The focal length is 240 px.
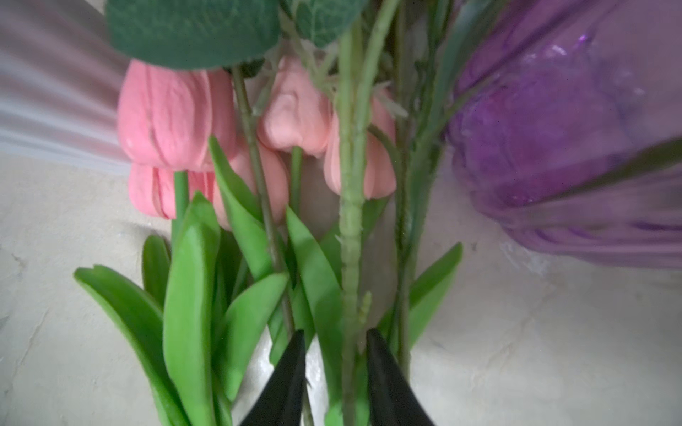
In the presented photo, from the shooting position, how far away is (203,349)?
0.10m

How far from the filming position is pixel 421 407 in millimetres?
61

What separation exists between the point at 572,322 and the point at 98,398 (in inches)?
10.25

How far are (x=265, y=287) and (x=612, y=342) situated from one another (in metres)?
0.17

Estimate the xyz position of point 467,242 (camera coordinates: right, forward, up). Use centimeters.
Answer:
(6.8, 12.5, -1.5)

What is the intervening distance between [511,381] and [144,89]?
0.20m

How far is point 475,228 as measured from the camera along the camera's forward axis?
12.5cm

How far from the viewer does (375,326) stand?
4.96 inches

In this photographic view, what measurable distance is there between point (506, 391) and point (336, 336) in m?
0.10

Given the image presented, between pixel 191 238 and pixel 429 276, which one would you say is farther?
pixel 429 276

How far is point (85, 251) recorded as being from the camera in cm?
14.0

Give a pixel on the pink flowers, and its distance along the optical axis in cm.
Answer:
(166, 118), 7.6 cm

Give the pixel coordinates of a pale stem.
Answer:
[350, 221]

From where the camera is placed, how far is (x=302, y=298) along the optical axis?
0.366 ft

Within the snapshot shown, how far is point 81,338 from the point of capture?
0.14m

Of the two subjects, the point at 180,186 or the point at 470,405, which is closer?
the point at 180,186

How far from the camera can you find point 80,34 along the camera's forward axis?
7.9 cm

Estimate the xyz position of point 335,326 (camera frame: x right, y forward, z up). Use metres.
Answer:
(-0.001, 0.103, -0.046)
